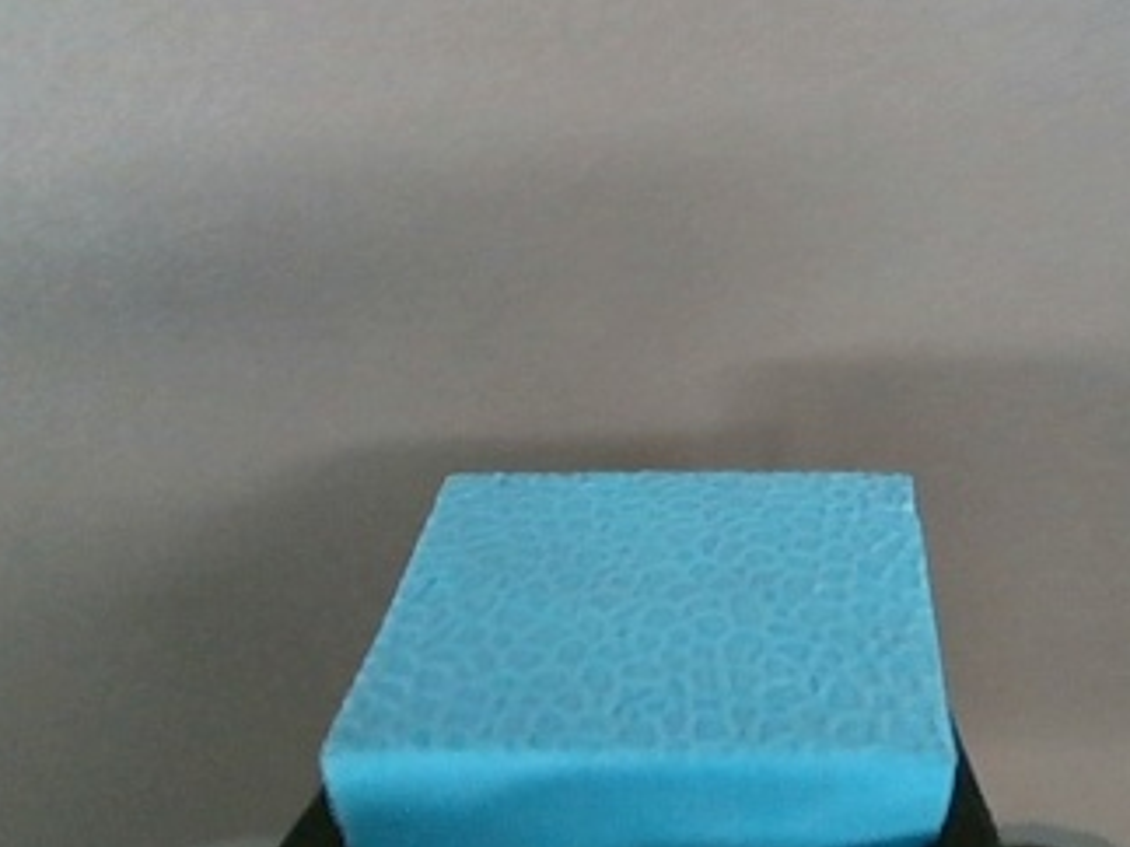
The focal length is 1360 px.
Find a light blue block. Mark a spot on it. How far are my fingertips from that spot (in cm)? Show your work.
Where the fingertips would meet: at (664, 747), depth ≈ 16.4 cm
Light blue block: at (641, 754), depth ≈ 11.6 cm
Ahead = object depth - fingertip depth = 11.6 - 16.4 = -4.8 cm
Right of the fingertips ≈ 0.1 cm
Down from the fingertips ≈ -1.7 cm
Distance = sqrt(ahead^2 + right^2 + down^2) = sqrt((-4.8)^2 + 0.1^2 + (-1.7)^2) = 5.1 cm
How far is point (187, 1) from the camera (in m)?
0.227
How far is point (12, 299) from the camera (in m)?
0.236
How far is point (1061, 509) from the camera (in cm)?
23.3
